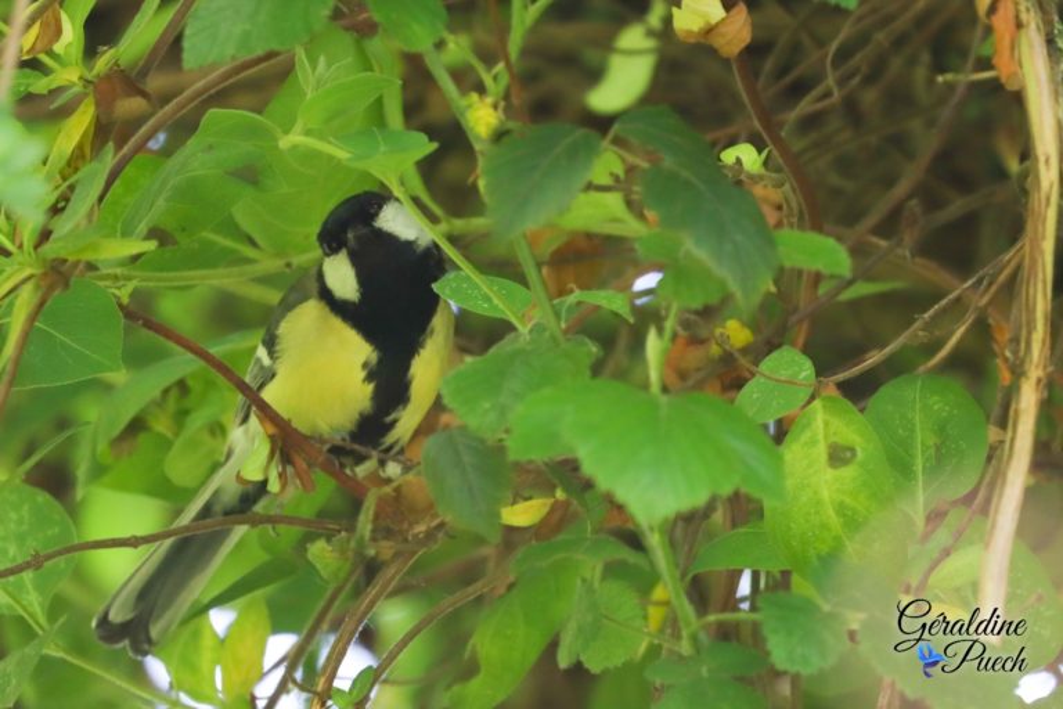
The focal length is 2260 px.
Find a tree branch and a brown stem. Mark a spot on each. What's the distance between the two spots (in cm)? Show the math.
Tree branch: at (258, 403), depth ≈ 52.3 cm
Brown stem: at (792, 172), depth ≈ 54.6 cm
Difference in the image plane ≈ 13.8 cm
Depth difference = 54.6 - 52.3 = 2.3 cm
Straight-line distance = √(difference in the image plane² + depth difference²) = √(13.8² + 2.3²) = 14.0 cm
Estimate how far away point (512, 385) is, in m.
0.435
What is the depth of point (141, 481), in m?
0.644
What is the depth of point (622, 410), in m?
0.405
